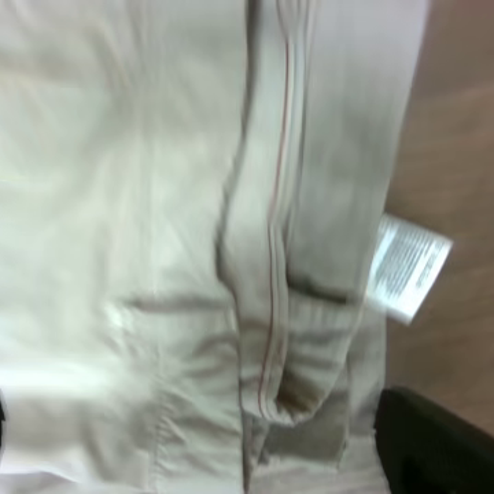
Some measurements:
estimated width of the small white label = 2.8 centimetres
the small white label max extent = 4.1 centimetres
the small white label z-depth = 20.2 centimetres
